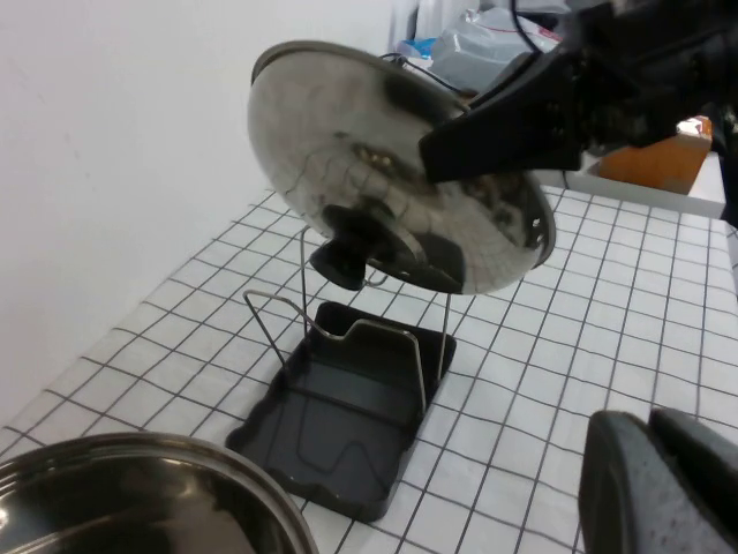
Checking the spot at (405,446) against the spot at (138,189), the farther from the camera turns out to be the spot at (138,189).
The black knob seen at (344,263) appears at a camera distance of 44cm.
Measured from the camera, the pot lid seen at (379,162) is 37cm away.
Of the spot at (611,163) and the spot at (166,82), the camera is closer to the spot at (166,82).
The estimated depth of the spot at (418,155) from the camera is 35cm.
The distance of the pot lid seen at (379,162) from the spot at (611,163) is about 71cm.
